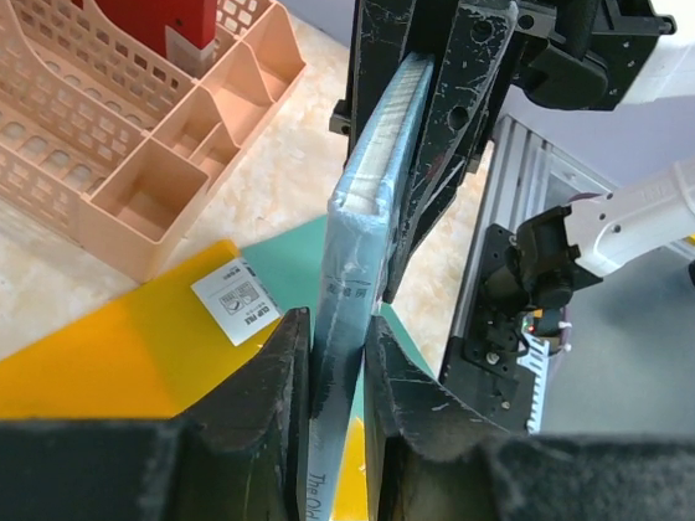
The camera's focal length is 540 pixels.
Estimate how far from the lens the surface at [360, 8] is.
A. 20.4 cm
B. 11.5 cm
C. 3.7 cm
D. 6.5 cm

A

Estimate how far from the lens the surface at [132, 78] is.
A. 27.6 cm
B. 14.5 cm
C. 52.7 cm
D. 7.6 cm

C

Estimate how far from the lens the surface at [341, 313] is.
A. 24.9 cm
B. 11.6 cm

B

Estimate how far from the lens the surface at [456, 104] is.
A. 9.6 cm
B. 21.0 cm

B

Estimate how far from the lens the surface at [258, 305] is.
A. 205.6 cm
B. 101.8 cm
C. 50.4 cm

C

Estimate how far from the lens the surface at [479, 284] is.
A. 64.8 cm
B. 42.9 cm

A

